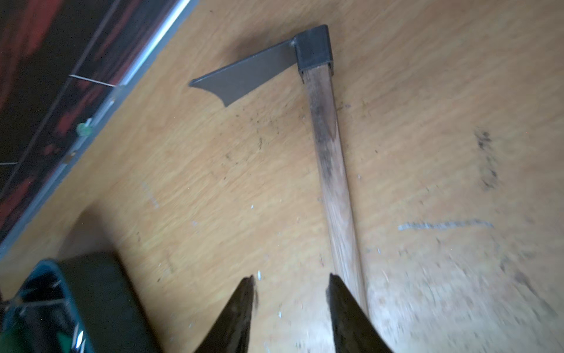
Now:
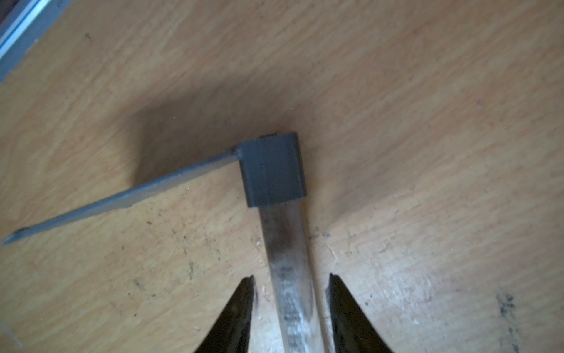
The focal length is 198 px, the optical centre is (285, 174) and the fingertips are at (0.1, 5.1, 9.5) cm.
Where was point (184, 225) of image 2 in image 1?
[257, 114]
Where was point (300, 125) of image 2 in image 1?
[331, 33]
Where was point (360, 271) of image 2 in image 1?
[371, 128]
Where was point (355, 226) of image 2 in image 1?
[367, 97]
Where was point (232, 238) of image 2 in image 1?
[286, 117]
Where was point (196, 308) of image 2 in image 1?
[262, 168]
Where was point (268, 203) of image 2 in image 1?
[310, 67]
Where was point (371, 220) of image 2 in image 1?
[378, 91]
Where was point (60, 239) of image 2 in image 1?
[185, 135]
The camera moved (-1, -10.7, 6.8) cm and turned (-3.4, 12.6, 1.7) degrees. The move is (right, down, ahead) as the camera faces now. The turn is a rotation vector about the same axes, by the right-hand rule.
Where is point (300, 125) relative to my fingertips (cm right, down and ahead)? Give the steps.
In image 1: (331, 33)
Lens distortion: small, but non-square pixels can throw off triangulation
Depth by eye ≈ 11.8 cm
Right of the camera ≈ 0.9 cm
Down from the camera ≈ -2.7 cm
Offset = (right, down, depth) − fingertips = (0.9, -2.7, 11.8) − (0.1, 5.1, 9.5) = (0.8, -7.8, 2.3) cm
Would the fingertips close on that exact spot? no
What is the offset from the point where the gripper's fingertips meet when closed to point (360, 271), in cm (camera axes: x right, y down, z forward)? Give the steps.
In image 1: (371, 128)
Lens distortion: small
Without the rotation = (371, 128) rotated by (3.4, -12.6, -1.7) degrees = (322, 117)
Shift in y = 117 − 271 = -154 px
Pixels from centre = 117 − 174 = -57 px
Depth = (focal length × move down − pixels from centre × move ahead) ÷ shift = (198 × (-10.7) − (-57) × 6.8) ÷ (-154) = (-2118.6 − (-387.6)) ÷ (-154) = -1731 ÷ (-154) = 11.2 cm
Right of the camera ≈ 4.3 cm
Down from the camera ≈ 5.1 cm
Offset = (right, down, depth) − fingertips = (4.3, 5.1, 11.2) − (0.1, 5.1, 9.5) = (4.2, 0.0, 1.7) cm
Would the fingertips close on that exact spot? no
